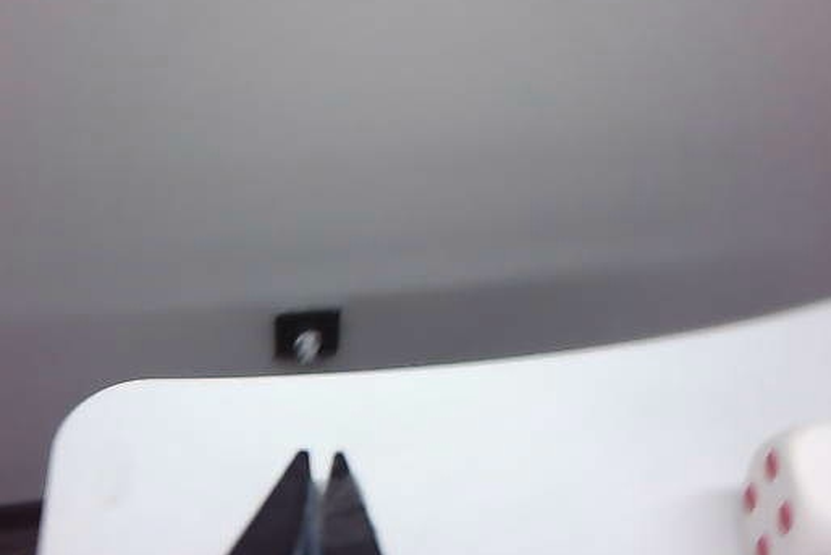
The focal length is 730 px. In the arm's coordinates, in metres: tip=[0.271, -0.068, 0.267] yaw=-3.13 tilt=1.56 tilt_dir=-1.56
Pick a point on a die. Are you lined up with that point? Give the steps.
Die: at (828, 500)
Going straight down, the gripper lands: below the image
Error right in the image ~ 0.238 m
Error up in the image ~ 0.180 m
Image right, in the arm's axes = (cos(yaw), sin(yaw)) = (cos(-3.13), sin(-3.13)) = (-1.000, -0.012)
Image up, in the arm's axes = (-sin(yaw), cos(yaw)) = (0.012, -1.000)
Move = error right * image right + error up * image up = 0.238 * (-1.000, -0.012) + 0.180 * (0.012, -1.000) = (-0.236, -0.183) m
New position = tip + move = (0.271, -0.068) + (-0.236, -0.183) = (0.035, -0.251) m
Length of the move = sqrt((-0.236)**2 + (-0.183)**2) = 0.299 m
Lined up (within 0.02 m)? 0.299 >= 0.02, so no
